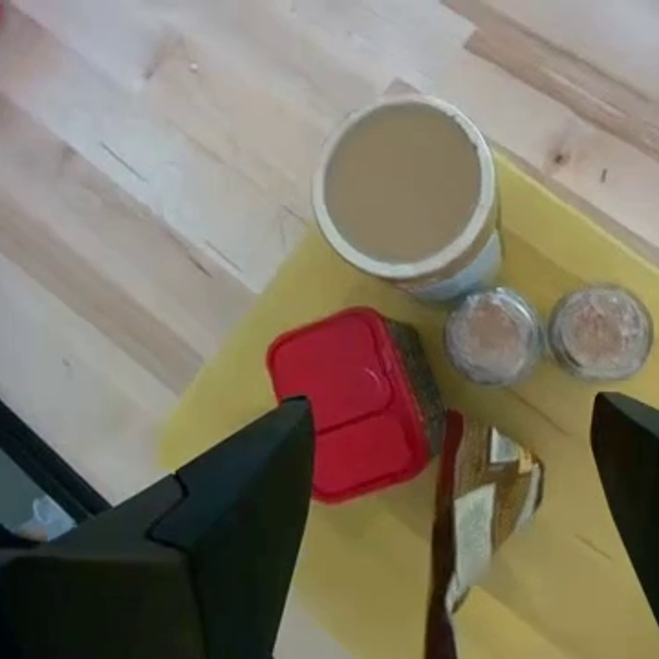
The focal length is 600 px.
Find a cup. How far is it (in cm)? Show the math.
Location: (403, 193)
Endpoints: (312, 204), (496, 193)
Apparent size = sqrt((496 - 312)^2 + (204 - 193)^2) = 184 px
Actual size: about 5.8 cm
Distance = focal length * actual size / apparent size = 600 * 5.8 / 184 = 18.9 cm
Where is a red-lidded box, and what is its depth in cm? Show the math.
Location: (346, 403)
Endpoints: (328, 317), (391, 483)
Apparent size = sqrt((391 - 328)^2 + (483 - 317)^2) = 178 px
Actual size: about 6.4 cm
Distance = focal length * actual size / apparent size = 600 * 6.4 / 178 = 21.6 cm
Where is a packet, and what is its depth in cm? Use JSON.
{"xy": [491, 493], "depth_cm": 23.4}
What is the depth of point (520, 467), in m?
0.246
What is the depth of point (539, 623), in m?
0.276
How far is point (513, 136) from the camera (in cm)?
29.2
